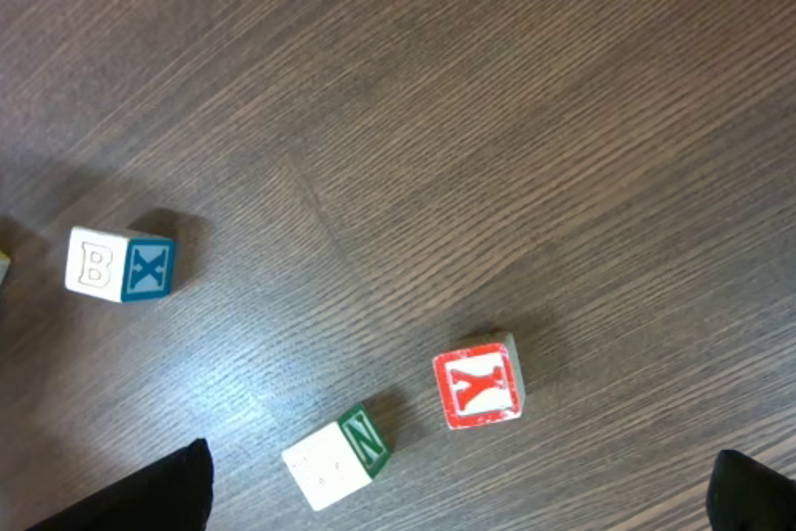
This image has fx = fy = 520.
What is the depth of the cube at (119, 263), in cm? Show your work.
Actual size ≈ 3.0 cm
Opposite edges: (116, 301), (123, 233)
Apparent size = √((123 - 116)² + (301 - 233)²) = 68 px
Depth = focal length · actual size / apparent size = 520 · 3.0 / 68 = 22.9 cm
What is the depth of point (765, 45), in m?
0.200
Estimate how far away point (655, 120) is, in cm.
20.9
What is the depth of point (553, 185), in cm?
21.8
